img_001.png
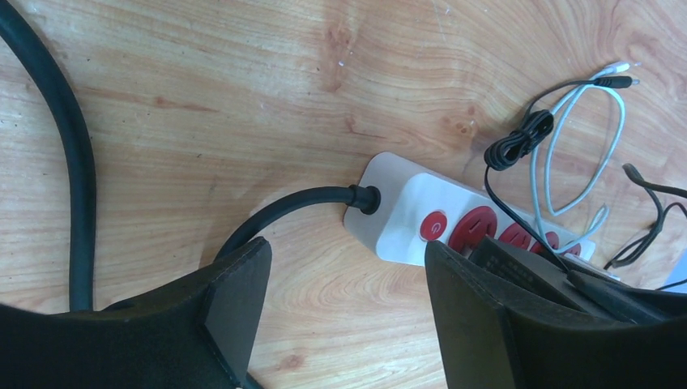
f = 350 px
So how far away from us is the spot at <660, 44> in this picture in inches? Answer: around 10.7 in
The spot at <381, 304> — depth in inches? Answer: around 8.9 in
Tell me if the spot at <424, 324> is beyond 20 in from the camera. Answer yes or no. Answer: no
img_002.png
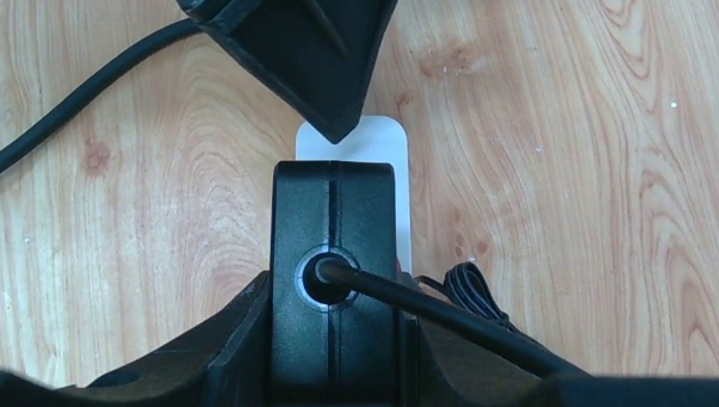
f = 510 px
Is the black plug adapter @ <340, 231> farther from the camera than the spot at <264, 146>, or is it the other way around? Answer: the spot at <264, 146>
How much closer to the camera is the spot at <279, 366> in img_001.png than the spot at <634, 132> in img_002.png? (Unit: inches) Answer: 2.2 in
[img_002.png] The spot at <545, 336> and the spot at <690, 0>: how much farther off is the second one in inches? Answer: around 1.7 in
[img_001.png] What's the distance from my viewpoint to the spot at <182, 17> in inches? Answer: around 4.4 in
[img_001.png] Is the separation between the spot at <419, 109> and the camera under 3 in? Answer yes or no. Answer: no
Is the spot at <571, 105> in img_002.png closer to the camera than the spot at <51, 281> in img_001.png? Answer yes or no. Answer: no
